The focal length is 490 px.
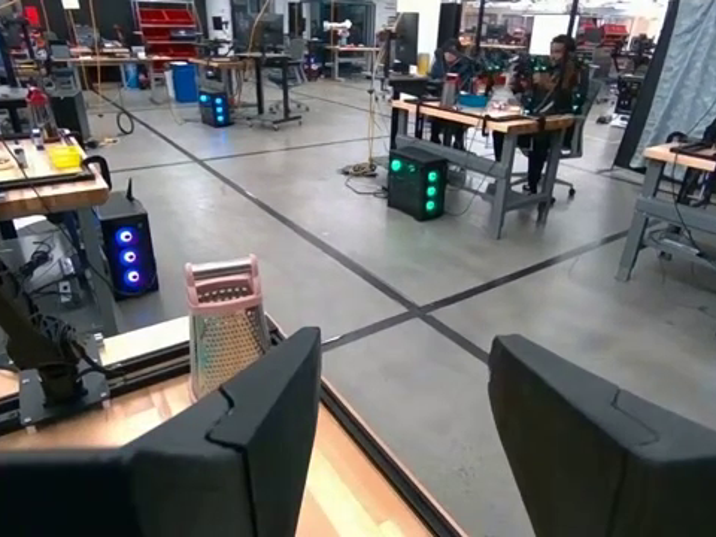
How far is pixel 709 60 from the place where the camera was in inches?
172.97

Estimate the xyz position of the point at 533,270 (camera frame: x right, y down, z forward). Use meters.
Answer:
(1.143, 0.014, 3.147)

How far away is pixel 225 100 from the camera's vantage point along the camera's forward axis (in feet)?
20.99

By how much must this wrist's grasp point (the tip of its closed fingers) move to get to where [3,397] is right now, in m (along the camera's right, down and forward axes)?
(-0.591, 0.193, 0.684)

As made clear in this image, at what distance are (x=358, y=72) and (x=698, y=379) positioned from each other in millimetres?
6128

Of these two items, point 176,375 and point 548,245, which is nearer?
point 176,375

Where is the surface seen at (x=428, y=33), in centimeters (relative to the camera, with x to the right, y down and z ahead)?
(60.6, -200.7, 410.7)

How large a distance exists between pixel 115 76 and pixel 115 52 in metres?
0.96

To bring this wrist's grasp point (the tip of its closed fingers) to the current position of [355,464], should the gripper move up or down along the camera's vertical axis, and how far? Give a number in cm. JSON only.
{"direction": "down", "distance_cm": 27.0}

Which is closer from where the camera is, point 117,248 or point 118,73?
point 117,248

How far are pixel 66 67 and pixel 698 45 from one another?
6.83 m

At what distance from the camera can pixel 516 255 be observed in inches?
131.52

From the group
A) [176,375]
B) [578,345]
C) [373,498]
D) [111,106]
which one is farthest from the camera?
[111,106]

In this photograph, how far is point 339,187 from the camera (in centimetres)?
448.7

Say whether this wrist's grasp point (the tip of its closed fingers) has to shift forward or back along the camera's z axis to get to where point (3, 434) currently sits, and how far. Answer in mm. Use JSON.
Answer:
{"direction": "forward", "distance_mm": 633}

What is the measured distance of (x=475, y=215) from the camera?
3964mm

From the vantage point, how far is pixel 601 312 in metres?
2.73

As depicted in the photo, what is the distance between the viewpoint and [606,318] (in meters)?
2.67

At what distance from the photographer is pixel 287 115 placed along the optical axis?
650.0 cm

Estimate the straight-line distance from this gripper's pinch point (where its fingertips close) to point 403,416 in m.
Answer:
1.98

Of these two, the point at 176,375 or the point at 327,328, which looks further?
the point at 327,328

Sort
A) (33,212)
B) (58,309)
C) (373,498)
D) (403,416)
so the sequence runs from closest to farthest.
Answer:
1. (373,498)
2. (33,212)
3. (403,416)
4. (58,309)

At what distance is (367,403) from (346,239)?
1631mm

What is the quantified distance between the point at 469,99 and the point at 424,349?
6.683ft

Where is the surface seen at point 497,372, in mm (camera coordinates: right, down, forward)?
(28, 21, 97)

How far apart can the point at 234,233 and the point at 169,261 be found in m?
0.58

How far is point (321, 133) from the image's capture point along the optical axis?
244.61 inches
